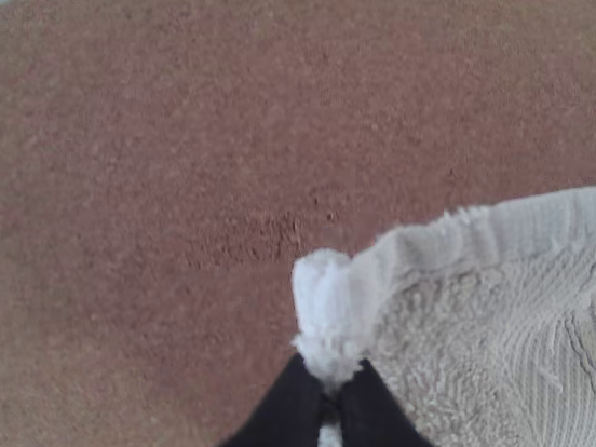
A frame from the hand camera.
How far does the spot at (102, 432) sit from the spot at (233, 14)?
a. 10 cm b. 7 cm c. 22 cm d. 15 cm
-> d. 15 cm
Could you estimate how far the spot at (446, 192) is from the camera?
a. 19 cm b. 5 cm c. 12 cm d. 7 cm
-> a. 19 cm
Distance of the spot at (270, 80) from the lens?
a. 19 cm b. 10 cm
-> a. 19 cm
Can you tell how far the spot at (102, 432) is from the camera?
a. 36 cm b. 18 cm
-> b. 18 cm
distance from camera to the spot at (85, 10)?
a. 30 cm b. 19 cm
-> b. 19 cm
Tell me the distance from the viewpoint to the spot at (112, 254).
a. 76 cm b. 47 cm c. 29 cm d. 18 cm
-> d. 18 cm
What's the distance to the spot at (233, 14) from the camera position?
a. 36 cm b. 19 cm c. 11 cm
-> b. 19 cm
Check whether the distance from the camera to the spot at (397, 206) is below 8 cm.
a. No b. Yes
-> a. No
